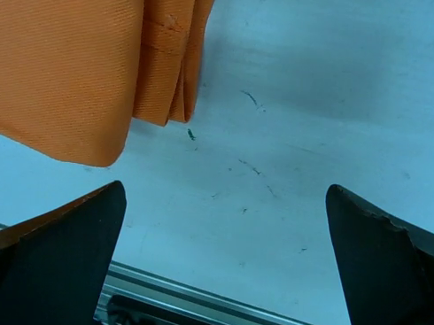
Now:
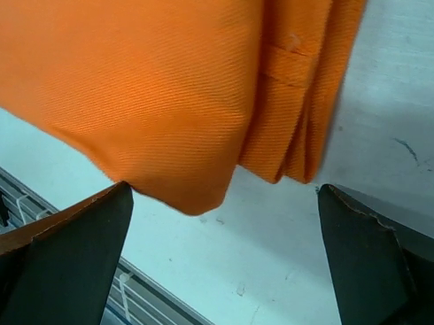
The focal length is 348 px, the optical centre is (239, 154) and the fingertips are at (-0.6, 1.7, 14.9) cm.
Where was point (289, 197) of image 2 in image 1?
[172, 135]
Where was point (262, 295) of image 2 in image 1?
[148, 222]
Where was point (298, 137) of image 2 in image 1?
[178, 91]
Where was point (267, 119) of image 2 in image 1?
[152, 80]
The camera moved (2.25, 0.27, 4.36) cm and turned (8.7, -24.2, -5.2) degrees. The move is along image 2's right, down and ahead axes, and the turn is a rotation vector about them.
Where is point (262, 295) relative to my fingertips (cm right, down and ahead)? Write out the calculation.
Match in image 1: (148, 222)
Lens distortion: small
Corrected for the turn = (148, 222) rotated by (-8.7, 24.2, 5.2) degrees = (289, 275)
Parallax in x = 289 − 262 = 27 px
Pixels from centre = 289 − 239 = 50 px
Depth = (focal length × move right − pixels from centre × move ahead) ÷ parallax = (348 × 2.25 − 50 × 4.36) ÷ 27 = (783 − 218) ÷ 27 = 565 ÷ 27 = 20.9 cm
Right of the camera = (x − centre x) × depth ÷ focal length = (262 − 239) × 20.9 ÷ 348 = 1.4 cm
Down from the camera = (y − centre y) × depth ÷ focal length = (295 − 154) × 20.9 ÷ 348 = 8.5 cm
Offset = (right, down, depth) − fingertips = (1.4, 8.5, 20.9) − (-0.6, 1.7, 14.9) = (2.0, 6.8, 6.0) cm
Would closing now pinch that exact spot? no
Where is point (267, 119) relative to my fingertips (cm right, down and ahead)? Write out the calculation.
Match in image 1: (152, 80)
Lens distortion: small
Corrected for the turn = (152, 80) rotated by (-8.7, 24.2, 5.2) degrees = (306, 134)
Parallax in x = 306 − 267 = 39 px
Pixels from centre = 306 − 239 = 67 px
Depth = (focal length × move right − pixels from centre × move ahead) ÷ parallax = (348 × 2.25 − 67 × 4.36) ÷ 39 = (783 − 292.12) ÷ 39 = 490.88 ÷ 39 = 12.6 cm
Right of the camera = (x − centre x) × depth ÷ focal length = (267 − 239) × 12.6 ÷ 348 = 1.0 cm
Down from the camera = (y − centre y) × depth ÷ focal length = (119 − 154) × 12.6 ÷ 348 = -1.3 cm
Offset = (right, down, depth) − fingertips = (1.0, -1.3, 12.6) − (-0.6, 1.7, 14.9) = (1.6, -3.0, -2.3) cm
Would closing now pinch that exact spot? no
